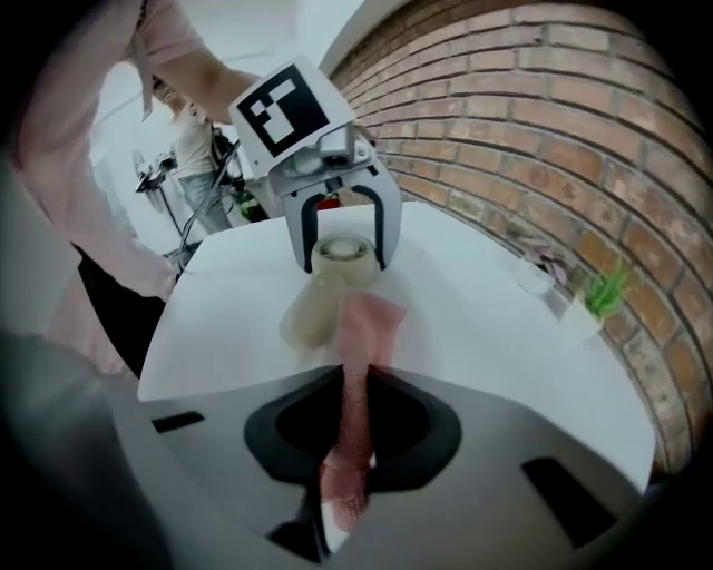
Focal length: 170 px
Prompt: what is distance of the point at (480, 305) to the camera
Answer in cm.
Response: 17.5cm

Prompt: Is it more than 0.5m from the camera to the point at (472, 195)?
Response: no

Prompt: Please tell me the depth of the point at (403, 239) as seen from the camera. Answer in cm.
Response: 28.8cm

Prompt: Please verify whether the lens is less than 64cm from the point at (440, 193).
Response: yes

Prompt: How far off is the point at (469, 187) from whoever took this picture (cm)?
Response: 32.1cm

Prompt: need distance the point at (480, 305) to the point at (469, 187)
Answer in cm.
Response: 30.9cm

